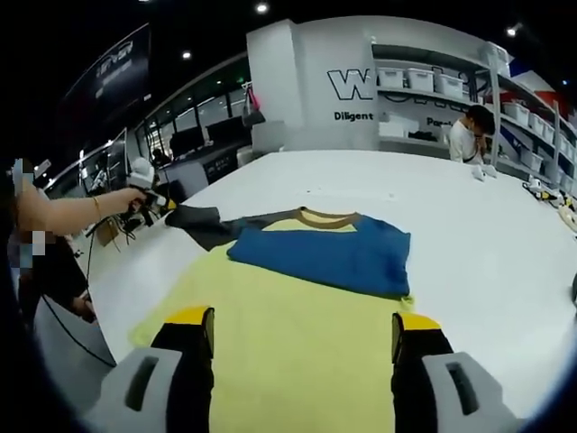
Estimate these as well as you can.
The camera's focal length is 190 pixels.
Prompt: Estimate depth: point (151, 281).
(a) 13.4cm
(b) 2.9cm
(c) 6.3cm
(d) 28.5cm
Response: (d)

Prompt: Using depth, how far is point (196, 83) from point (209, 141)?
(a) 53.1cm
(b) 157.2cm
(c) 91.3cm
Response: (b)

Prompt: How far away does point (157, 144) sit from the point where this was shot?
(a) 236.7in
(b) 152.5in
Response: (b)

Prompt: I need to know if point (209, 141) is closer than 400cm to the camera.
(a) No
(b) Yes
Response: (b)

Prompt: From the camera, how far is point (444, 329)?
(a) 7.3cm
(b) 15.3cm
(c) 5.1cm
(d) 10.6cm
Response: (b)

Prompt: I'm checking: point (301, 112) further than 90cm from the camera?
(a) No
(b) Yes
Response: (b)

